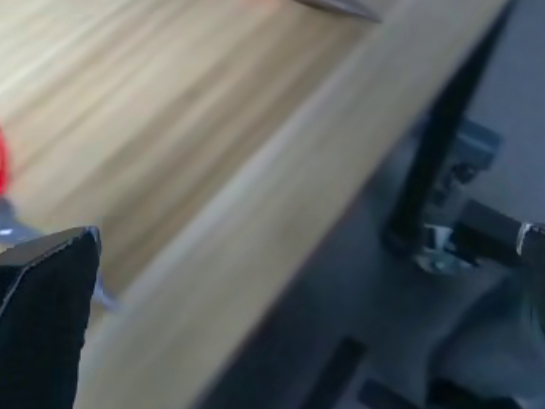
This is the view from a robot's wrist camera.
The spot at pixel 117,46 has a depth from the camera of 14.3 in.
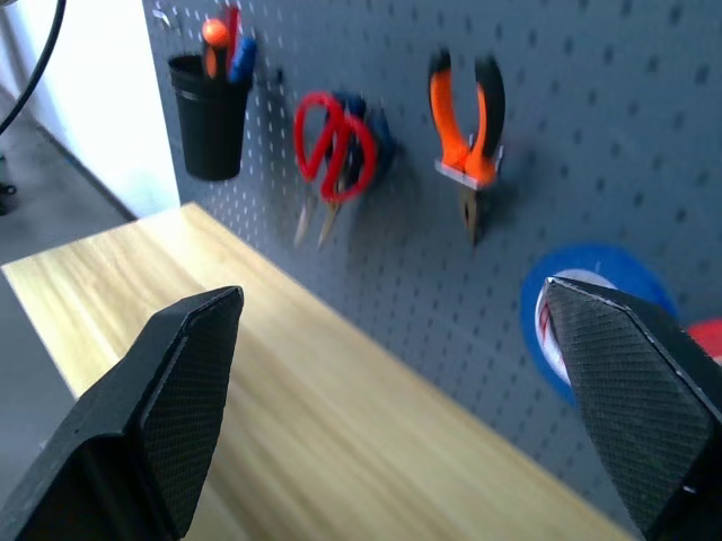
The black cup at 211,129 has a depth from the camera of 18.1 in.
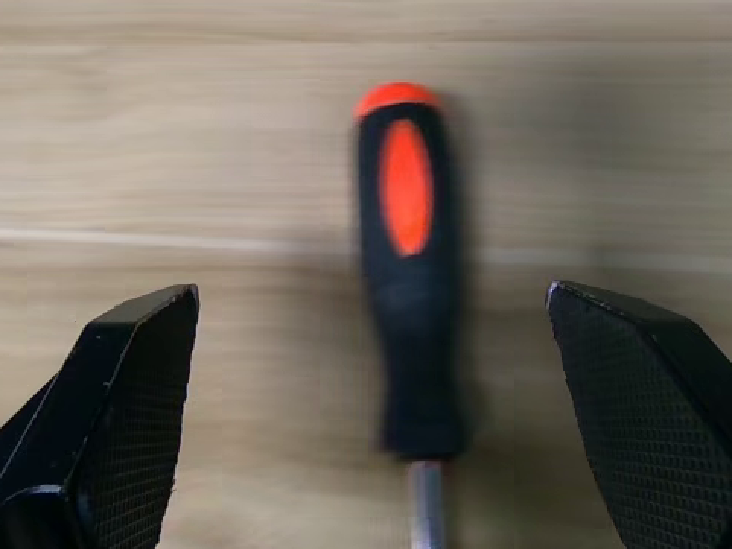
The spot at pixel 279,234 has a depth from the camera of 6.3 in.
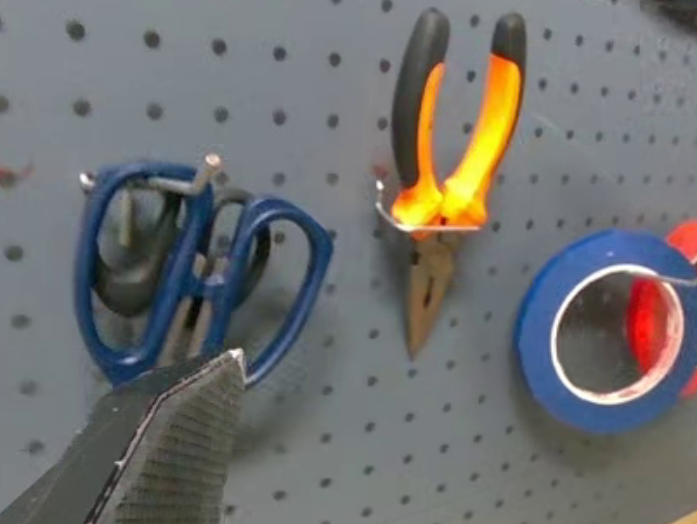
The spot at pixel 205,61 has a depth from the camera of 10.9 in.
